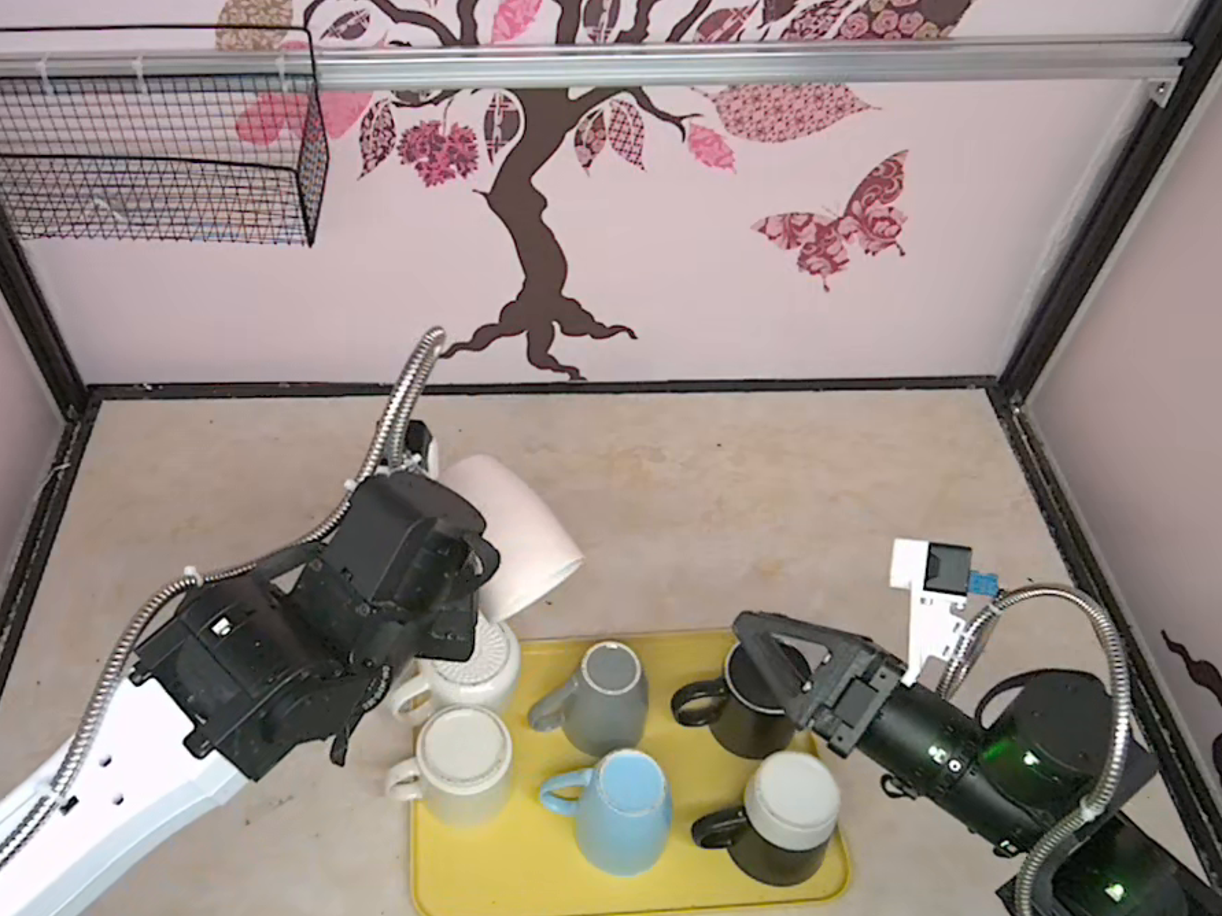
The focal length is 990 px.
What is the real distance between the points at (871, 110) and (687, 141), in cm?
18.8
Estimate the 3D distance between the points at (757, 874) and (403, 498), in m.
0.56
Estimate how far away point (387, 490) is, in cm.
48.7
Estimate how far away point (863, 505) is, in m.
1.13
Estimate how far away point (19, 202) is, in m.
1.08
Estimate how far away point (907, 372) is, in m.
1.24
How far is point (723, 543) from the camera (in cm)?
108.6
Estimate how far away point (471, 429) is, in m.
1.20
